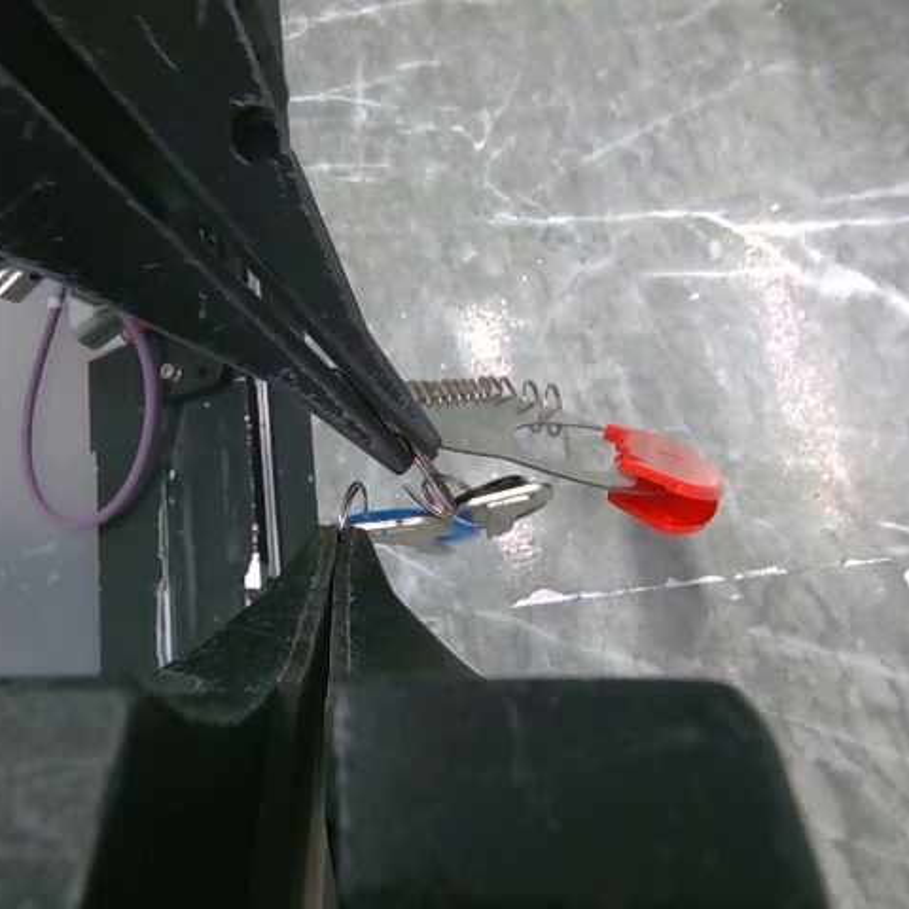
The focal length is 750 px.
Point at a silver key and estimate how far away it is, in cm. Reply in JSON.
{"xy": [491, 510], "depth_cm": 18.0}
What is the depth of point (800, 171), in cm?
32.4
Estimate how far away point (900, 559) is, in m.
0.28
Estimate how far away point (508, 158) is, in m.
0.39
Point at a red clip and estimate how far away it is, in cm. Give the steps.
Position in the image: (677, 493)
Edge pixels: (617, 461), (716, 511)
Span in the image = sqrt((716 - 617)**2 + (511 - 461)**2) = 111 px
Real span ~ 2.7 cm
Depth = focal length * real span / span in the image = 750 * 2.7 / 111 = 18.2 cm
